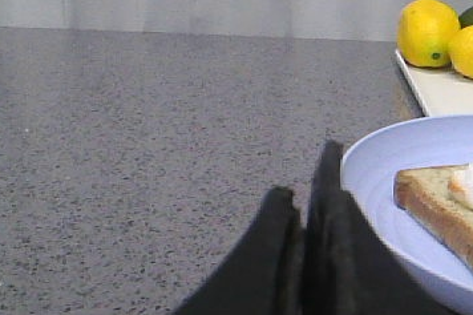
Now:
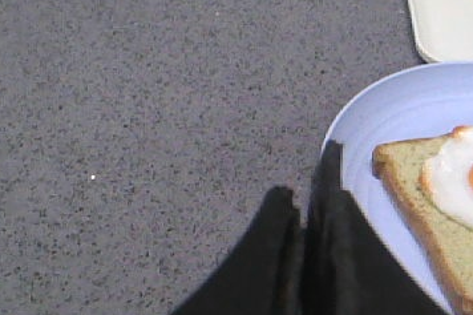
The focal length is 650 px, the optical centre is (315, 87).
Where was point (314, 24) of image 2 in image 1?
[323, 114]
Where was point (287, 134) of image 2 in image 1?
[300, 183]
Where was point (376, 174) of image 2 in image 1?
[401, 202]
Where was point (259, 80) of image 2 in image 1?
[269, 148]
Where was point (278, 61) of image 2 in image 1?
[288, 136]
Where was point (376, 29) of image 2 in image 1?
[387, 117]
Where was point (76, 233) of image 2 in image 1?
[62, 254]
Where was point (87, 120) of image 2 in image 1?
[85, 174]
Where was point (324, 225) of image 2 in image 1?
on the gripper
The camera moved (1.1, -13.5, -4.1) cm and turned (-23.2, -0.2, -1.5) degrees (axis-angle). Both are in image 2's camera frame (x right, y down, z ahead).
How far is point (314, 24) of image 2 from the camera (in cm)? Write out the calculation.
Match in image 1: (323, 114)
Lens distortion: small
Without the rotation = (323, 114) rotated by (23.2, 0.2, 1.5) degrees = (329, -160)
Disparity in y = -160 - 24 = -184 px
Pixels from centre = -160 - 87 = -247 px
Depth = (focal length × move down - pixels from centre × move ahead) / disparity = (650 × (-13.5) - (-247) × (-4.1)) / (-184) = (-8775 - 1012.7) / (-184) = -9787.7 / (-184) = 53.2 cm
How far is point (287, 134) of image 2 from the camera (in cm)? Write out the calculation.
Match in image 1: (300, 183)
Lens distortion: small
Without the rotation = (300, 183) rotated by (23.2, 0.2, 1.5) degrees = (303, -85)
Disparity in y = -85 - 134 = -219 px
Pixels from centre = -85 - 87 = -172 px
Depth = (focal length × move down - pixels from centre × move ahead) / disparity = (650 × (-13.5) - (-172) × (-4.1)) / (-219) = (-8775 - 705.2) / (-219) = -9480.2 / (-219) = 43.3 cm
